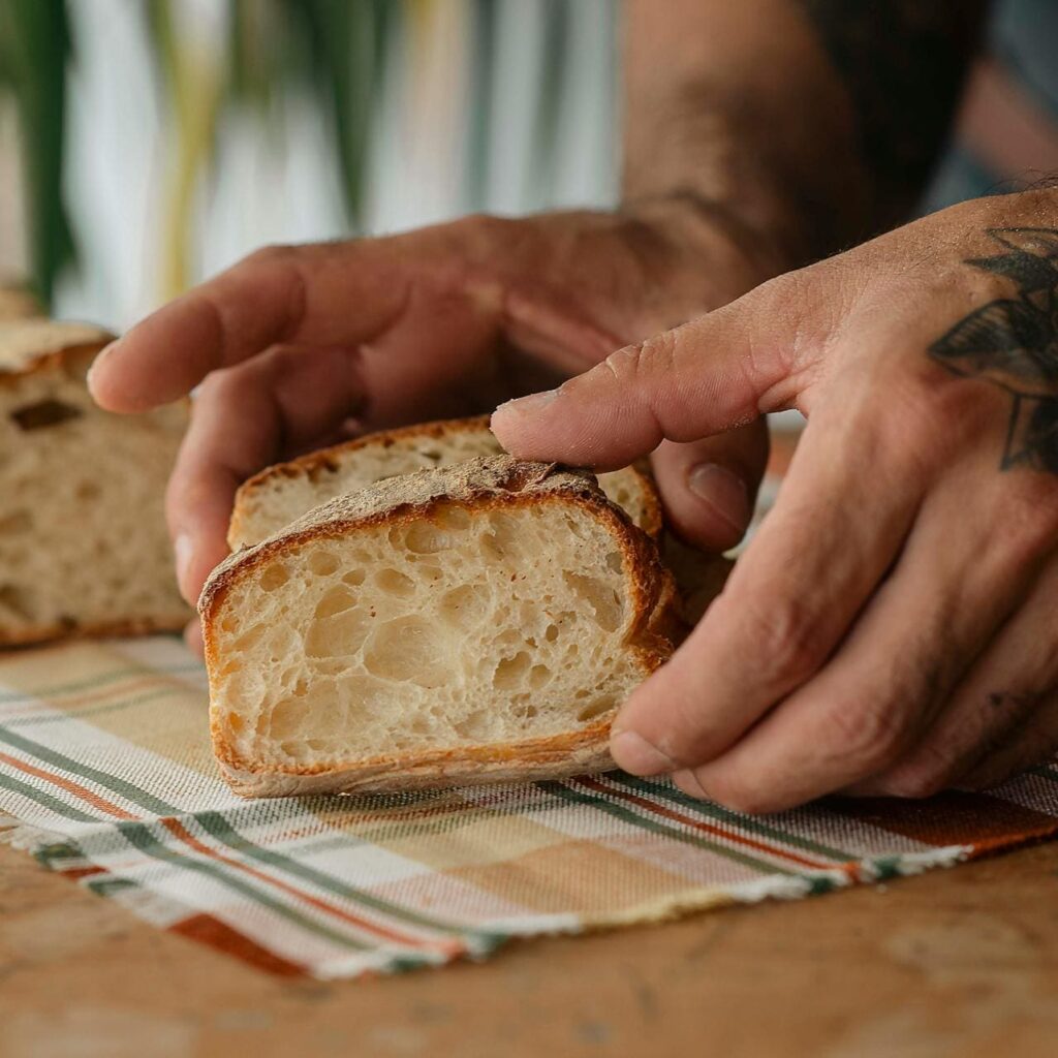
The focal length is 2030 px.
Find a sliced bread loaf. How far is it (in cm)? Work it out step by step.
Location: (434, 633)
Edge pixels: (212, 691), (668, 577)
Span in the image = √((668 - 212)² + (691 - 577)²) = 470 px
Physical span ≈ 10.3 cm
Depth = focal length × physical span / span in the image = 2030 × 10.3 / 470 = 44.5 cm
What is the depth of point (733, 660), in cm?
39.8
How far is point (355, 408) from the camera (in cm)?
62.9
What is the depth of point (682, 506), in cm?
50.9
